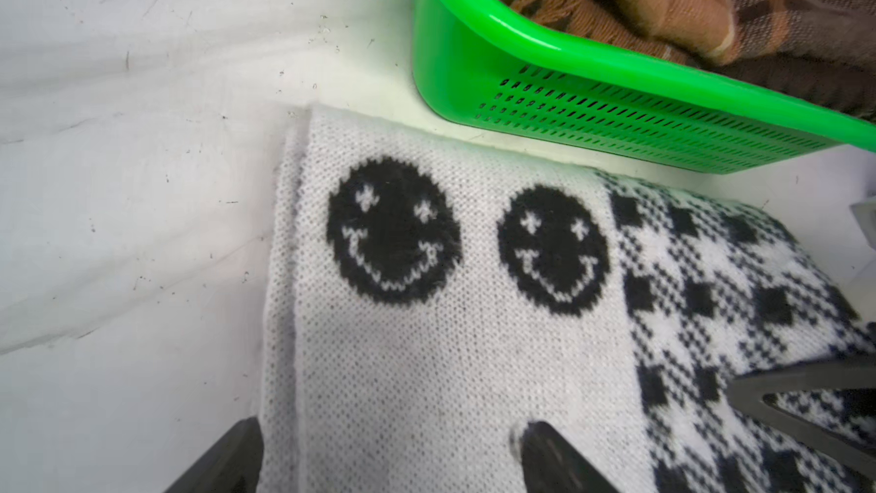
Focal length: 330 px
Estimate how much forward motion is left before the fingertips draw level with the green basket at pixel (504, 75). Reply in plain English. -> Depth-wise, along the approach, the green basket at pixel (504, 75) lies in front of the fingers by 131 mm.
What distance is the houndstooth cloth at pixel (491, 290) from the camera at? Reply in plain English. -> From where the picture was taken, the houndstooth cloth at pixel (491, 290) is about 154 mm away.
How far does the green basket at pixel (504, 75) sit to either side of the jaws? Reply in plain English. -> Seen from the wrist camera, the green basket at pixel (504, 75) is offset from the fingertips by 55 mm right.
